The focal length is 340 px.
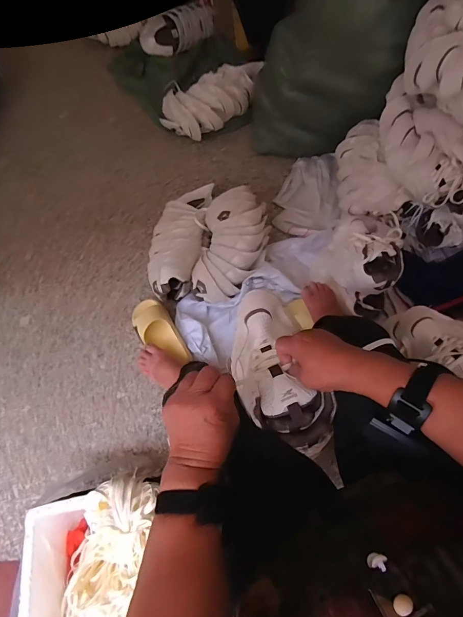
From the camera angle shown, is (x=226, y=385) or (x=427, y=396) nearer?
(x=427, y=396)

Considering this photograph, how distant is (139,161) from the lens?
141.9 centimetres

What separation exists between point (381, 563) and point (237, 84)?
4.850 ft

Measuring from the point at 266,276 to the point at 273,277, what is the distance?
0.067ft

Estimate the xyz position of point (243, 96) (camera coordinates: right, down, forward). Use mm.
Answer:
(53, -764, 1326)

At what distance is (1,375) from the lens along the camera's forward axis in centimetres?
101.7

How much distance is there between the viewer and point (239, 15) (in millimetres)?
1413

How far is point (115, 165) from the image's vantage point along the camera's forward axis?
4.660 ft

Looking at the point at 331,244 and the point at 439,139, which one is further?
the point at 331,244

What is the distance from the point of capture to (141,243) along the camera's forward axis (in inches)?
46.73

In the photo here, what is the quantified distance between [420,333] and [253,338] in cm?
39.1

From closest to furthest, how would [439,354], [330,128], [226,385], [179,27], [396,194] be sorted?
[226,385], [439,354], [396,194], [330,128], [179,27]

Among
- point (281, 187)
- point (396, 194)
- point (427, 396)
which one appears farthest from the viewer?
point (281, 187)

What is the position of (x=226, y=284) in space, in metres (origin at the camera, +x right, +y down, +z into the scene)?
(-0.009, -0.061, 0.966)

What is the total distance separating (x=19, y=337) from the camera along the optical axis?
3.519ft

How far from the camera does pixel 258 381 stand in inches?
17.50

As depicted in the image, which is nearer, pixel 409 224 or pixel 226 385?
pixel 226 385

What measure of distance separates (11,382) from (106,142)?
0.987 meters

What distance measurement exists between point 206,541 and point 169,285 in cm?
73.6

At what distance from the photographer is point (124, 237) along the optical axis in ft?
3.964

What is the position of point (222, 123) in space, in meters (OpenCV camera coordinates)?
(-0.022, -0.666, 1.325)

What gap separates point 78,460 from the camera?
0.867 m

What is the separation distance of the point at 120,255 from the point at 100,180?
1.289 feet
